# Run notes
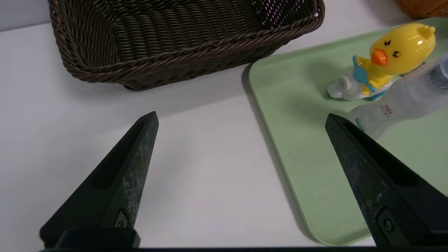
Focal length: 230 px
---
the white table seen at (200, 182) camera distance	28.8 cm
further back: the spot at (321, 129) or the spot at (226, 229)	the spot at (321, 129)
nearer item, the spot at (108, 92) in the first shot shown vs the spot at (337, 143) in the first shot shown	the spot at (337, 143) in the first shot shown
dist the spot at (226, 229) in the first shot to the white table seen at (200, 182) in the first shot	6.5 cm
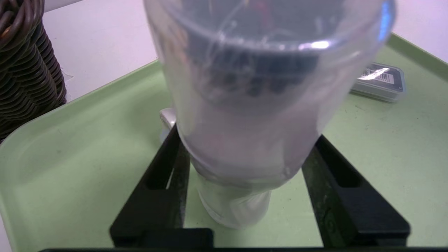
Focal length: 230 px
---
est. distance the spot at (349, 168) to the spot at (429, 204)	13.3 cm
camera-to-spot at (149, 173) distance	9.3 cm
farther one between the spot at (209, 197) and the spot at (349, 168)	the spot at (209, 197)
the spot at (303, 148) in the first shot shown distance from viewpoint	30.7 cm
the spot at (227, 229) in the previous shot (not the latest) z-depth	27.0 cm
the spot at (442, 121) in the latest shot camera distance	20.6 cm
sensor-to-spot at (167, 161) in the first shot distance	29.5 cm
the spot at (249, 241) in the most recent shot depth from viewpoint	15.1 cm
